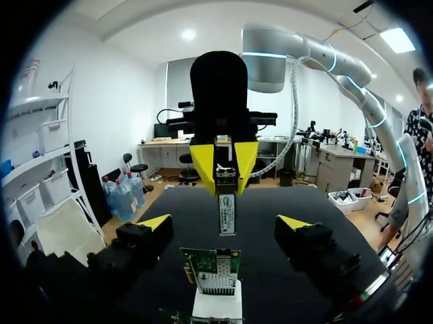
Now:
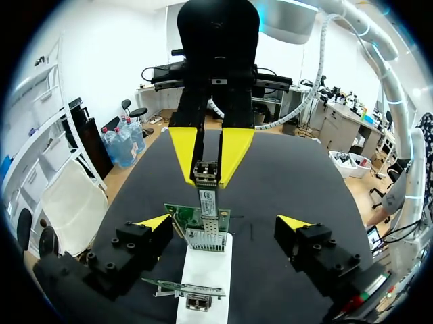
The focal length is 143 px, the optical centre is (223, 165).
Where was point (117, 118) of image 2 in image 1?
[118, 170]
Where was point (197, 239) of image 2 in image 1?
[209, 282]
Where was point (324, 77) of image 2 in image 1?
[313, 122]
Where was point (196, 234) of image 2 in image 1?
[208, 277]
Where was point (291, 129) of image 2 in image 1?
[288, 181]
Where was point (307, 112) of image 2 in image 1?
[302, 161]
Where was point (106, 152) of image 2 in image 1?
[106, 201]
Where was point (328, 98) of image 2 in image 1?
[320, 142]
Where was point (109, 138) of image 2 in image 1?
[109, 188]
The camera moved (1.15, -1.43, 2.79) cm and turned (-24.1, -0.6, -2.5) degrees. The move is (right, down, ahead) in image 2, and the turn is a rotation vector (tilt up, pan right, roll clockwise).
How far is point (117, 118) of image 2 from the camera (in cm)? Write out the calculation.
Same point in image 1: (118, 170)
Lens distortion: too large to triangulate
Estimated depth ≈ 170.9 cm
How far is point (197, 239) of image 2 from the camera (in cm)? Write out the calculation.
Same point in image 1: (209, 282)
Lens distortion: too large to triangulate
Estimated depth ≈ 17.6 cm
